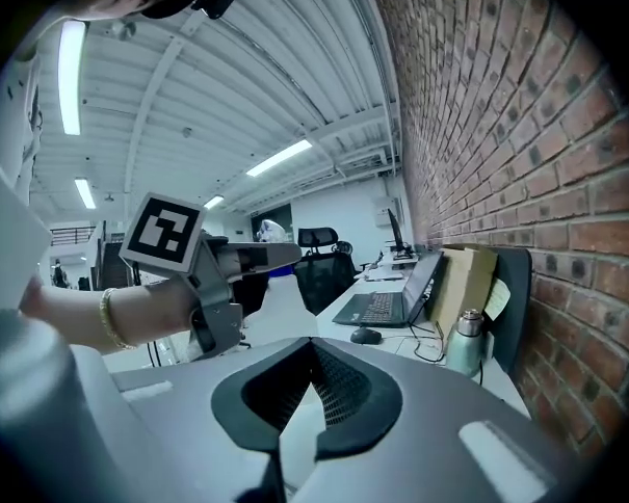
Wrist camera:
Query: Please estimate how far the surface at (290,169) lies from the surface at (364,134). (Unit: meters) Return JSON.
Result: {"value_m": 1.55}
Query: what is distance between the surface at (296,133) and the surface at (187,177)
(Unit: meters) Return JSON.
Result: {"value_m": 2.20}
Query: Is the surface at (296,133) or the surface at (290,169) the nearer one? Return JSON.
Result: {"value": "surface at (296,133)"}
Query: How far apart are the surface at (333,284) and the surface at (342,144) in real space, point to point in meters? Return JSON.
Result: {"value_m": 2.48}
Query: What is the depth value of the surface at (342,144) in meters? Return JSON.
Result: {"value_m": 2.41}
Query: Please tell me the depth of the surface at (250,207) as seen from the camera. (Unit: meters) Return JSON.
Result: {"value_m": 4.07}
